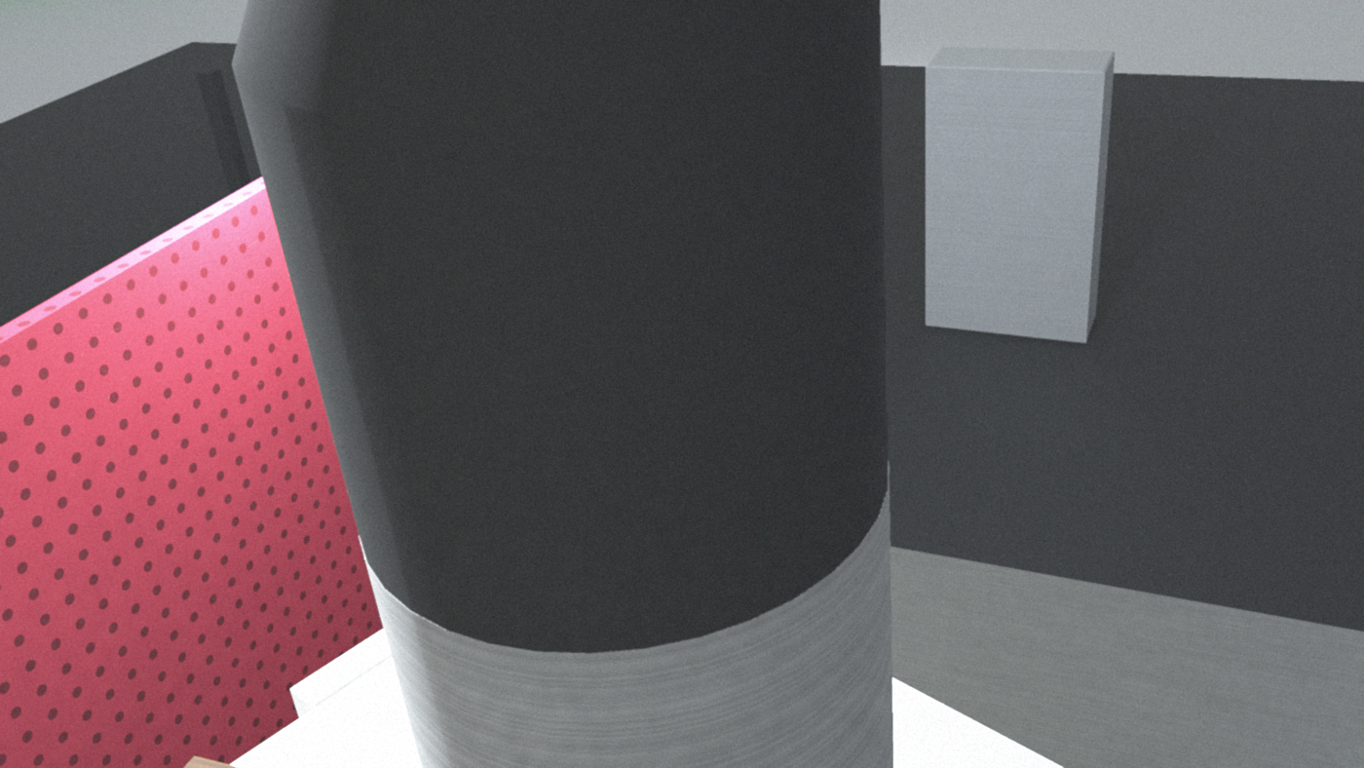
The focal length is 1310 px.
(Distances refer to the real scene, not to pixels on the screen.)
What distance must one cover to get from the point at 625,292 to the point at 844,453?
48 millimetres

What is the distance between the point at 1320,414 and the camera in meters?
2.651

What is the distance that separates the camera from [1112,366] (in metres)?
2.886

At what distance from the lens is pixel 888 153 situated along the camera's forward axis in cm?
412.2

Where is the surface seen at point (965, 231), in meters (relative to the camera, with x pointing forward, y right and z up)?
(2.962, 0.641, 0.345)

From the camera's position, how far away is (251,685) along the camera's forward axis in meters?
1.149

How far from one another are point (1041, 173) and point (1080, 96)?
19.1cm

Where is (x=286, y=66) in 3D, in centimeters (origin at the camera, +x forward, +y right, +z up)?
(15.4, -4.6, 3.7)

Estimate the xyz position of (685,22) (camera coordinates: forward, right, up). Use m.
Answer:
(0.145, 0.000, 0.040)

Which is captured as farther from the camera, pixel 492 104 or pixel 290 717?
pixel 290 717

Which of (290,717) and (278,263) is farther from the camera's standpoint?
(290,717)

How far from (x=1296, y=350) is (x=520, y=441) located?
3.037 metres

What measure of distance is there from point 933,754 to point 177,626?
2.779 ft

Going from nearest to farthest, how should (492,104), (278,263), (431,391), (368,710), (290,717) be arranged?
(492,104) → (431,391) → (368,710) → (278,263) → (290,717)

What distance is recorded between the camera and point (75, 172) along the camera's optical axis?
15.469 feet

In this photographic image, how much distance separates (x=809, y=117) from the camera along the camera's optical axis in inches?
6.17

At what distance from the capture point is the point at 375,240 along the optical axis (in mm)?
156

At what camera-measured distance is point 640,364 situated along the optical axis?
0.524 feet

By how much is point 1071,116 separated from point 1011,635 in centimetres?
196.8

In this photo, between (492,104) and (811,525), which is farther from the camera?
(811,525)

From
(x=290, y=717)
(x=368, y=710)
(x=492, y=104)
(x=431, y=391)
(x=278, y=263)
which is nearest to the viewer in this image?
(x=492, y=104)

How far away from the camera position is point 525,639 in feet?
0.599
